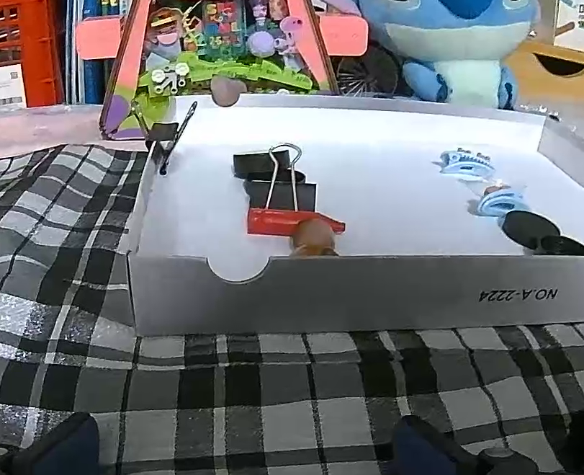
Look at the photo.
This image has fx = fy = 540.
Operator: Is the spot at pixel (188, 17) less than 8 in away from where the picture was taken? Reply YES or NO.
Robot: NO
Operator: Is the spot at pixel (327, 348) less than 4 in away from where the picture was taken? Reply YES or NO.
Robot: NO
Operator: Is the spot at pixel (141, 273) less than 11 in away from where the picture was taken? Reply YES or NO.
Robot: YES
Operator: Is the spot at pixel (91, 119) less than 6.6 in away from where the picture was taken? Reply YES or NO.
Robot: NO
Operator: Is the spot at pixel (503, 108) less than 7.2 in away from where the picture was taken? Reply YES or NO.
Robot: NO
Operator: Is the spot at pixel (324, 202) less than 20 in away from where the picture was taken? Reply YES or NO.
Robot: YES
